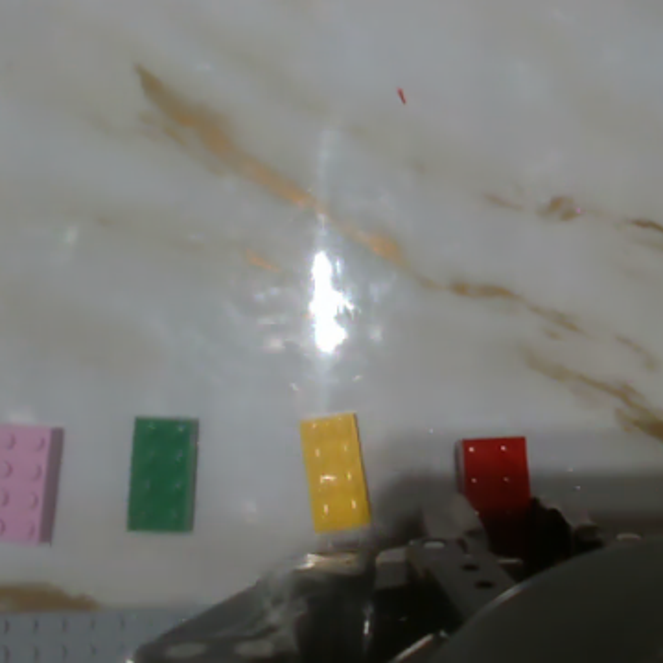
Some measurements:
Can you estimate how long the yellow brick at pixel (337,490) is?
3.2 cm
Would a ruler show the yellow brick at pixel (337,490) as wider than 4 cm?
no
The length of the green block at pixel (166,435) is what?
3.1 cm
How far away does the yellow brick at pixel (337,490) sit from the point where this was shot?
23.3 cm
Do you know how wide the green block at pixel (166,435) is?
1.7 cm
Distance of the green block at pixel (166,435) from the lens?
23.2 cm
